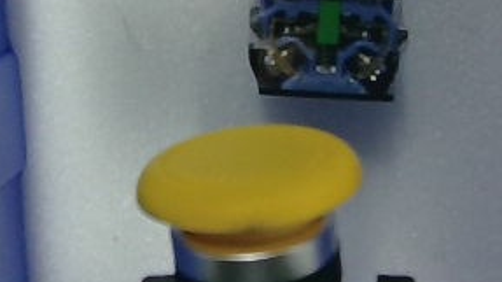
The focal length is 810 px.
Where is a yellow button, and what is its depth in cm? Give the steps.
Position in the image: (263, 181)
Endpoints: (139, 181), (361, 181)
Size in pixels = 361 − 139 = 222 px
Real size ≈ 4.2 cm
Distance = focal length × real size / size in pixels = 810 × 4.2 / 222 = 15.3 cm
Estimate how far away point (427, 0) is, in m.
0.217
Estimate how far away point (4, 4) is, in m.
0.220
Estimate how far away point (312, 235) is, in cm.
14.3
